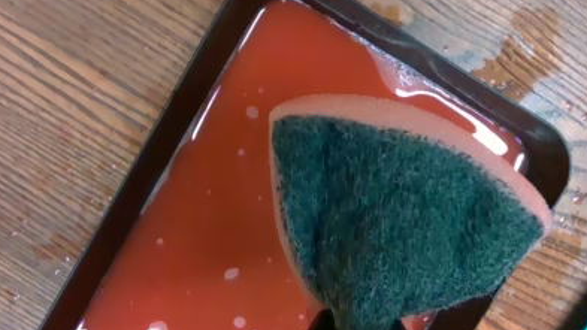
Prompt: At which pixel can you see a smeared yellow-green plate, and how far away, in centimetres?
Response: This photo doesn't show any smeared yellow-green plate.

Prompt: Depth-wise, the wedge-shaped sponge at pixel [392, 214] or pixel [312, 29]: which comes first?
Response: The wedge-shaped sponge at pixel [392, 214] is closest.

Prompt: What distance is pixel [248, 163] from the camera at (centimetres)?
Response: Its depth is about 27.2 centimetres.

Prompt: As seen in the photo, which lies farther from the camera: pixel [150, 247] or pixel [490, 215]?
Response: Pixel [150, 247] is deeper.

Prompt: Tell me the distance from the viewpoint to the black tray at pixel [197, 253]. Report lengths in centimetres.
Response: I'd estimate 28.0 centimetres.

